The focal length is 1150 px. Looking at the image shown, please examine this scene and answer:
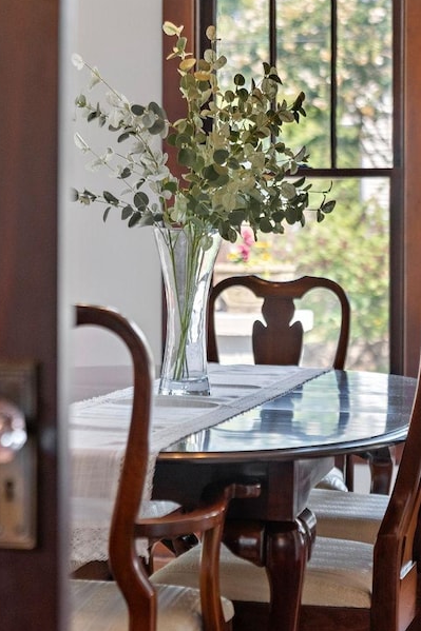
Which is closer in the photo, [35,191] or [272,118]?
[35,191]

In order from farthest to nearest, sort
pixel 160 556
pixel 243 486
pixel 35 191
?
pixel 160 556 > pixel 243 486 > pixel 35 191

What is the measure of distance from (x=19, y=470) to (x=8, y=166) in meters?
0.29

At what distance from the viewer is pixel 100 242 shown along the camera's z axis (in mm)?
4715

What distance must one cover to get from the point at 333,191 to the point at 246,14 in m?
0.80

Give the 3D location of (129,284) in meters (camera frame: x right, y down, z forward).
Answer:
(-0.33, -0.12, 4.70)

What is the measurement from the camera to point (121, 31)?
4.65 meters

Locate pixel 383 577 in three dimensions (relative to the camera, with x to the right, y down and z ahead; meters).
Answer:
(0.35, 0.54, 2.38)

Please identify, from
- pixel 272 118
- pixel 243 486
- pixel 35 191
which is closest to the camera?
pixel 35 191

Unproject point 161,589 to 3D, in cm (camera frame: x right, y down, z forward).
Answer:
(-9, 53, 225)

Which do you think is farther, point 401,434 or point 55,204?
point 401,434

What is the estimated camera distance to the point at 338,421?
2.52 metres

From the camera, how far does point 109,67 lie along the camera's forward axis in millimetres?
4693

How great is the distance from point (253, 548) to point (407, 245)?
2363 mm

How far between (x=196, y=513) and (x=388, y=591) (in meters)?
0.55

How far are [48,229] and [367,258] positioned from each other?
358cm

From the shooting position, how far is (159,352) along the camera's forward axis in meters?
4.73

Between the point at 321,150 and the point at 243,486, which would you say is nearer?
the point at 243,486

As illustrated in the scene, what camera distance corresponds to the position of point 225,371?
132 inches

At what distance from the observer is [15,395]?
110cm

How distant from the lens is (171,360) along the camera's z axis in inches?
113

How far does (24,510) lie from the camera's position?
1.10 meters

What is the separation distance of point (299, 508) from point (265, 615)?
267mm
